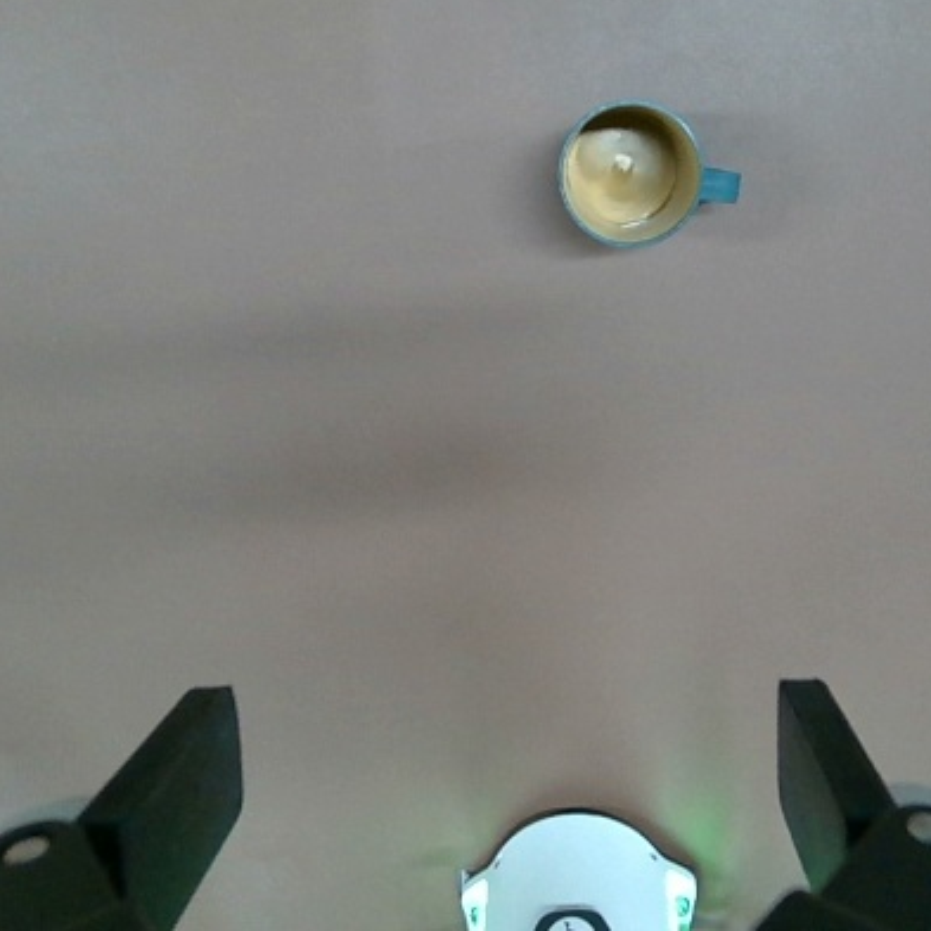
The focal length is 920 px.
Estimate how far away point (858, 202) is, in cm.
60.2
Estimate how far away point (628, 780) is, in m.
0.714
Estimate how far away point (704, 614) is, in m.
0.678
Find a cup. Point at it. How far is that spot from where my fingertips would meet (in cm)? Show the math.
Where the fingertips would meet: at (509, 699), depth ≈ 16.4 cm
Cup: at (636, 178), depth ≈ 59.9 cm
Forward = object depth - fingertip depth = 59.9 - 16.4 = 43.5 cm
Right of the fingertips ≈ 5.4 cm
Down from the fingertips ≈ -18.2 cm
Distance = √(forward² + right² + down²) = √(43.5² + 5.4² + (-18.2)²) = 47.5 cm
